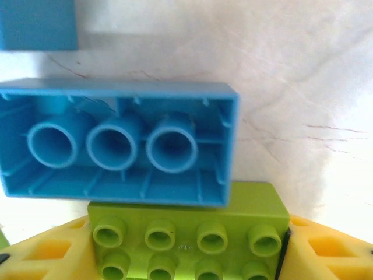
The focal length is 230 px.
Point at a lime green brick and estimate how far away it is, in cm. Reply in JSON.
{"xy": [189, 219], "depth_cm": 6.8}
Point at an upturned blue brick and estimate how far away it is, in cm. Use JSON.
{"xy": [116, 143], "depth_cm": 7.2}
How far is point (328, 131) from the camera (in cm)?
7.9
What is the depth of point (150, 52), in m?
0.071
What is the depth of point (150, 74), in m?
0.074
